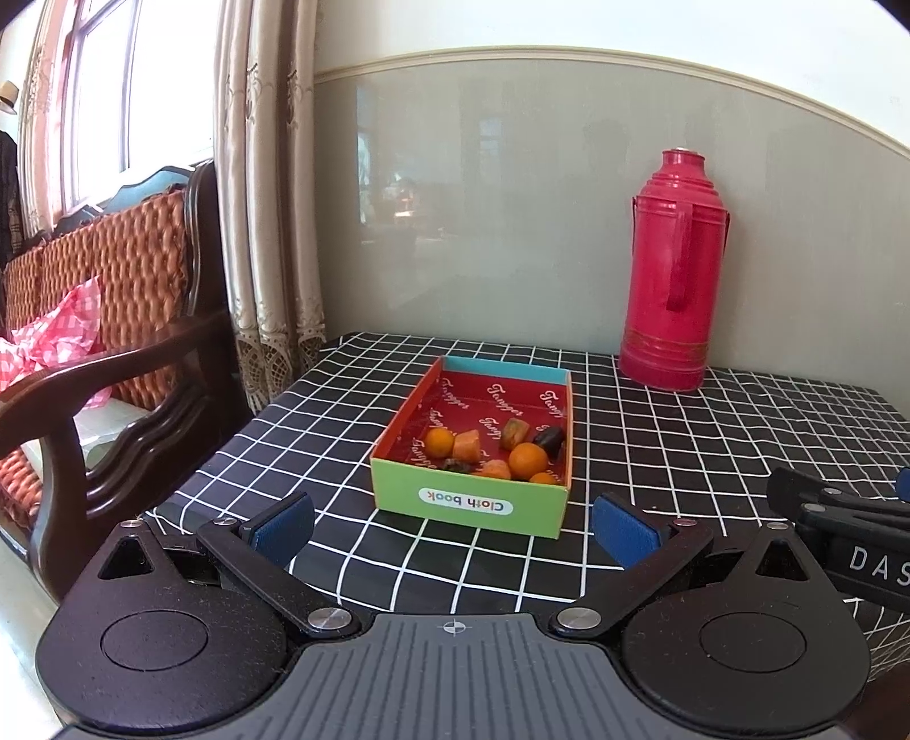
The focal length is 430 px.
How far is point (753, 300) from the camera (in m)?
0.61
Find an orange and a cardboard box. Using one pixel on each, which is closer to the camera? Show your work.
Orange: at (529, 458), depth ≈ 38.2 cm
Cardboard box: at (462, 394), depth ≈ 55.0 cm
Compare the depths: 38.2 < 55.0
Closer to the camera: orange
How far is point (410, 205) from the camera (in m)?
0.71
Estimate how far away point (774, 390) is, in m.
0.58
